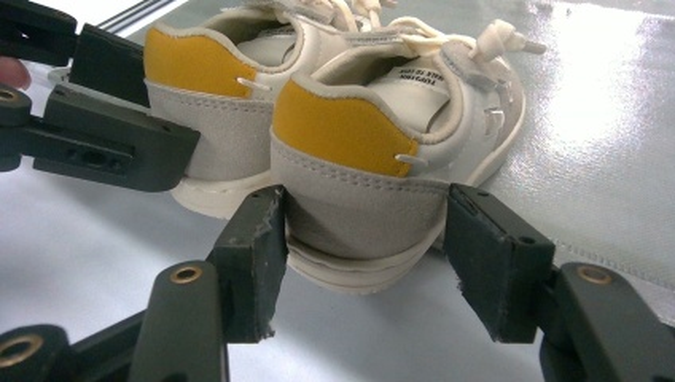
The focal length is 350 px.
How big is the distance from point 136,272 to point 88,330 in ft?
0.087

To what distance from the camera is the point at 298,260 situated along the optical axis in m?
0.100

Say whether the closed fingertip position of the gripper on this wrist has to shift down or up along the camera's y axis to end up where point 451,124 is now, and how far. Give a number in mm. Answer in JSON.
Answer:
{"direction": "up", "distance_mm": 23}

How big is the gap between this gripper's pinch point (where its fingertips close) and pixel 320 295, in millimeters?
47

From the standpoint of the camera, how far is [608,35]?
23.5cm

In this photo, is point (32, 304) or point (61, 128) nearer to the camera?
point (61, 128)

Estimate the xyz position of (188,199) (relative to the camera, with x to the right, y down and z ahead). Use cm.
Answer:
(-5.5, 0.3, 12.9)

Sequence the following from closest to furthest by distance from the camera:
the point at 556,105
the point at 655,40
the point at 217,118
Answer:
the point at 217,118, the point at 556,105, the point at 655,40

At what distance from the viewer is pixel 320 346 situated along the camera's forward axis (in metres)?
0.127

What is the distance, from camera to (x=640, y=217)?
149 millimetres

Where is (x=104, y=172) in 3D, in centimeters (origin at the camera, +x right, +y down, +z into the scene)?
(-6.8, -0.5, 10.1)

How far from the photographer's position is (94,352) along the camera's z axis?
60 millimetres

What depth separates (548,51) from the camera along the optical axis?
228 millimetres

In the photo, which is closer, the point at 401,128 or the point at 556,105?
the point at 401,128

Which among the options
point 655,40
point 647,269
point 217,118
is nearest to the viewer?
point 217,118

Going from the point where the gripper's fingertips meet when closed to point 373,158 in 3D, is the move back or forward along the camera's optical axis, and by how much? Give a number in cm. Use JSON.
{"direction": "back", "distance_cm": 3.2}

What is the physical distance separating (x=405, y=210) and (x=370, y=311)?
6.1cm

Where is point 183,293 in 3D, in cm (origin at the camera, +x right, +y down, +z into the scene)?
(-2.7, 1.8, 6.1)

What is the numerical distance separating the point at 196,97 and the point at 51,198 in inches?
5.20

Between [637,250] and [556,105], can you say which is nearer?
[637,250]

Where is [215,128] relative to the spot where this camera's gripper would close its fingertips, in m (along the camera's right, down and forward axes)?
(-0.049, -0.027, 0.001)

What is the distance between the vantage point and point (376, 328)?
12.9cm

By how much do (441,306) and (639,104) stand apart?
169mm

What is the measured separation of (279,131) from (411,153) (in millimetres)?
33

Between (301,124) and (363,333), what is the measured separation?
85 millimetres

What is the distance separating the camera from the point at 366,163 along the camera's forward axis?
81mm

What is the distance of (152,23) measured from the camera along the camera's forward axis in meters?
0.290
